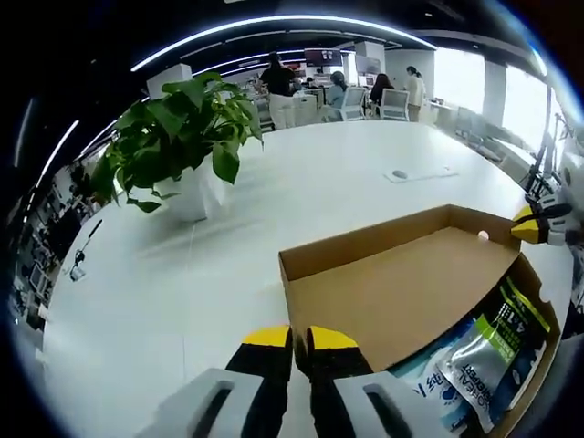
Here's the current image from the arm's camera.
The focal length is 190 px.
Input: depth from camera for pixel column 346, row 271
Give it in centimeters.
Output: about 22.8 centimeters
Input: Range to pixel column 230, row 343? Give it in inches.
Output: about 7.9 inches
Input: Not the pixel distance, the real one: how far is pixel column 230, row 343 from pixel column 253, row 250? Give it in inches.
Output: about 5.9 inches
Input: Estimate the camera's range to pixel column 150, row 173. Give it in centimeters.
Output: about 21.4 centimeters
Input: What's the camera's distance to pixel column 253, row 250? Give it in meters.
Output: about 0.303 meters
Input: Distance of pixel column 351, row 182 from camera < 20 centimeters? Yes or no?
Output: no
